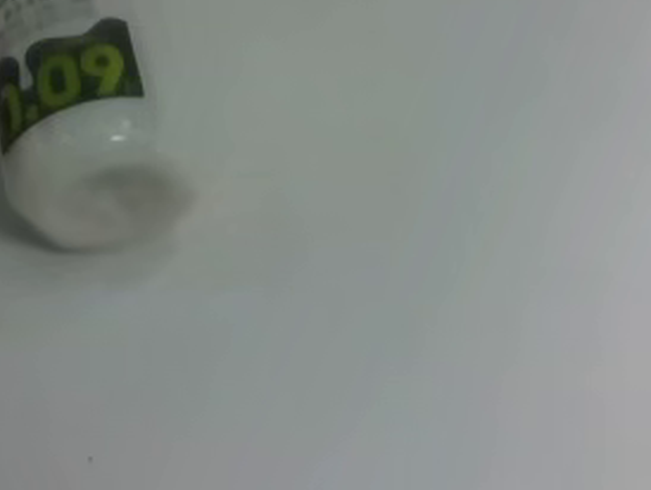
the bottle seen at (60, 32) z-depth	15.2 inches
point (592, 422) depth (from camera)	15.5 inches
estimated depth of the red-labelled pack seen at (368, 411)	Not found
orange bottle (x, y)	No orange bottle visible
